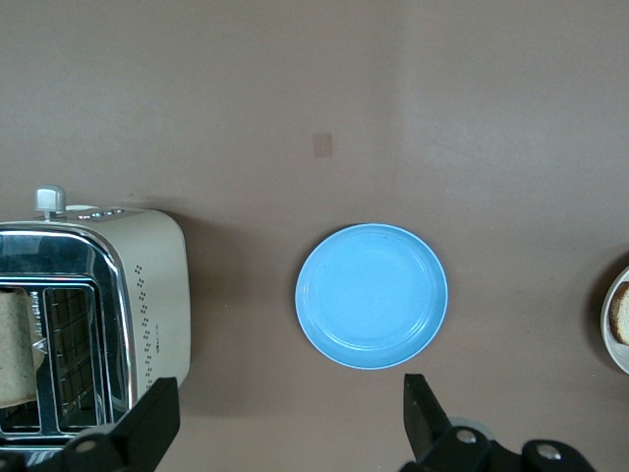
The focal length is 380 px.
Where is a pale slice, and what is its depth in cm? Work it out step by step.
Location: (15, 343)
Endpoints: (21, 291), (21, 403)
Apparent size = 403 - 291 = 112 px
True size ≈ 10.1 cm
Distance from the camera = focal length · true size / apparent size = 380 · 10.1 / 112 = 34.3 cm
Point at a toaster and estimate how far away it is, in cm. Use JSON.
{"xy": [147, 294], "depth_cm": 37.3}
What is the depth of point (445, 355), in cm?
53.5
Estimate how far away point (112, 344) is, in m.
0.337
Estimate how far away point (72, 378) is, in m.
0.357
